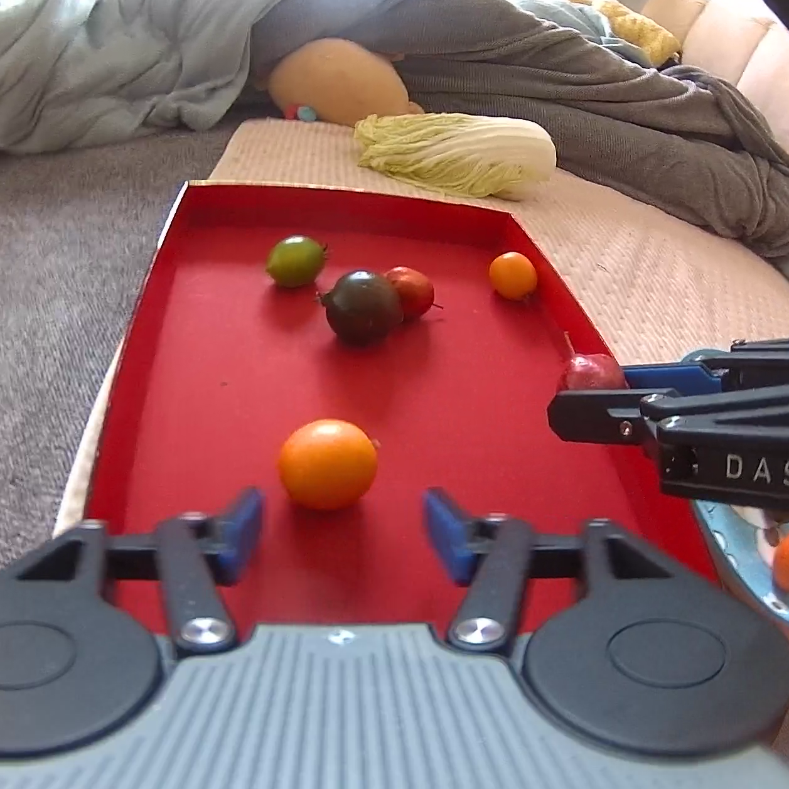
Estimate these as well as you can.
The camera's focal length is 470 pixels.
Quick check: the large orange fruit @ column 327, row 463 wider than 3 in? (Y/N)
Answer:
N.
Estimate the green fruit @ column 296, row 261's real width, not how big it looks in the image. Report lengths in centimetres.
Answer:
3.1 cm.
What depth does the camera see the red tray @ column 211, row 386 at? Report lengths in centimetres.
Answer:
21.1 cm.
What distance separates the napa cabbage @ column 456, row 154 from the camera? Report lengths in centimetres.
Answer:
39.0 cm.
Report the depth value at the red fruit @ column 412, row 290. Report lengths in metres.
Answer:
0.247 m.
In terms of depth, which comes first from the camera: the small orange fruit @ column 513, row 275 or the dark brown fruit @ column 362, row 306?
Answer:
The dark brown fruit.
